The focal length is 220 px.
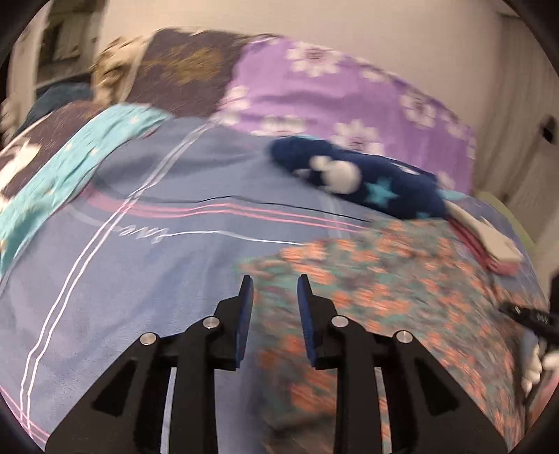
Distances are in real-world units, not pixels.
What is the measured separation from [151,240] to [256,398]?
0.658 feet

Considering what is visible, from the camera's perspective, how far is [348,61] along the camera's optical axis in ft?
2.420

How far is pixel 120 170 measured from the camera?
0.279 metres

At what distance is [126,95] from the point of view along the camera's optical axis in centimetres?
65.5

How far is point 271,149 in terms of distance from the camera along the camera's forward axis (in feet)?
1.378

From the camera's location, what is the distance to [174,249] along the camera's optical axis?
0.703 feet

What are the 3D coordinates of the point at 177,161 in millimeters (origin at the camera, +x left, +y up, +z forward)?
(184, 121, 356)

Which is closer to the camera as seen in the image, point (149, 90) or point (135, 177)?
point (135, 177)

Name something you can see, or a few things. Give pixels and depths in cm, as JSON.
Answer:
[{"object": "brown pillow", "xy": [189, 70], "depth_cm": 68.5}, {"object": "purple floral pillow", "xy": [331, 87], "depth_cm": 76.3}, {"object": "blue striped bedsheet", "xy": [157, 195], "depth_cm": 29.0}]

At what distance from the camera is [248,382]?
0.121 meters

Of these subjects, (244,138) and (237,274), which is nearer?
(237,274)

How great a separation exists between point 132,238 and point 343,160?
360mm

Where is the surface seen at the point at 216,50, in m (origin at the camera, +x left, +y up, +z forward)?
(0.269, 0.775, 0.683)

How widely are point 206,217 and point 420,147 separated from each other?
108.3cm

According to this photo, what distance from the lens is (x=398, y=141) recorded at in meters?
0.846

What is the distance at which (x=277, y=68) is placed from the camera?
0.737 m

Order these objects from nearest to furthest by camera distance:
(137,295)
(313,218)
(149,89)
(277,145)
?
(137,295) → (313,218) → (277,145) → (149,89)

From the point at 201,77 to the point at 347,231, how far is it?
2.829 ft
